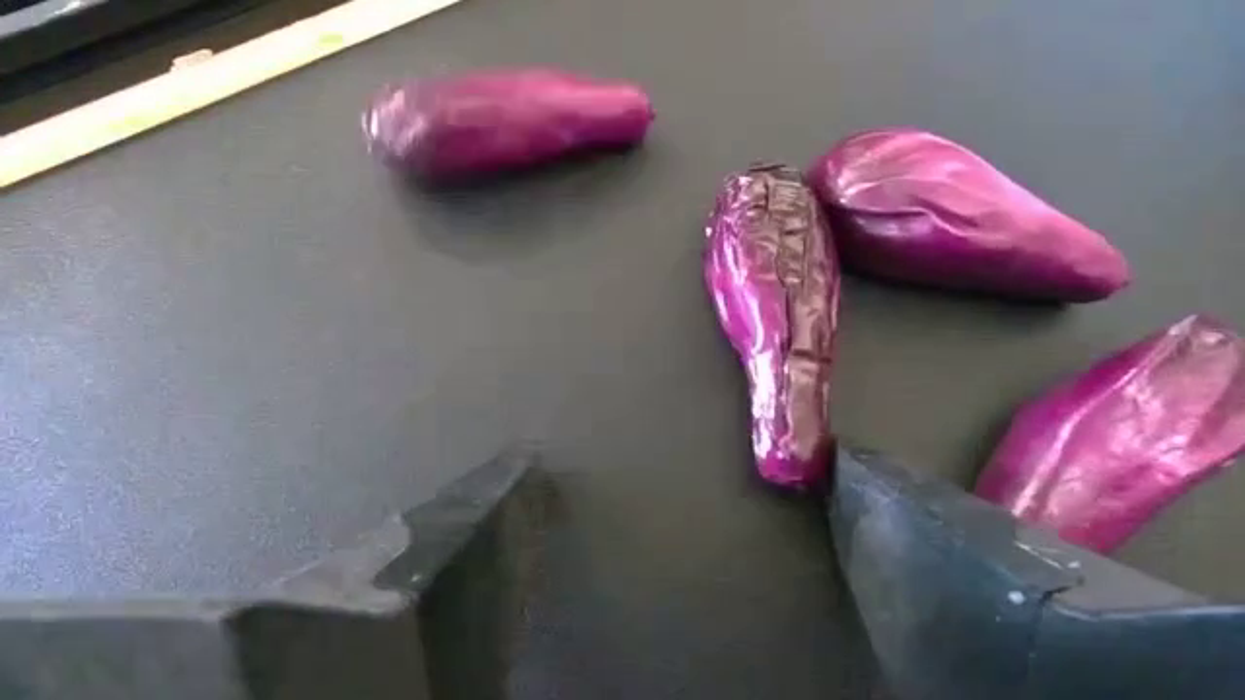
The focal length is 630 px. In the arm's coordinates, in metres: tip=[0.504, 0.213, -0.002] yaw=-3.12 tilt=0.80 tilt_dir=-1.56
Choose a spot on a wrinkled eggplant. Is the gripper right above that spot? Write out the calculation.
Wrinkled eggplant: pixel (775, 310)
Spot straight below the gripper: (686, 466)
Gap right in the image ≈ 0.014 m
Gap up in the image ≈ 0.023 m
Image right, in the arm's axes = (cos(yaw), sin(yaw)) = (cos(-3.12), sin(-3.12)) = (-1.000, -0.022)
Image up, in the arm's axes = (-sin(yaw), cos(yaw)) = (0.022, -1.000)
Move = gap right × image right + gap up × image up = 0.014 × (-1.000, -0.022) + 0.023 × (0.022, -1.000) = (-0.013, -0.023) m
Target = tip + move = (0.504, 0.213) + (-0.013, -0.023) = (0.491, 0.190) m
Length of the move = √((-0.013)² + (-0.023)²) = 0.026 m
Lined up (within 0.02 m)? 0.026 ≥ 0.02, so no
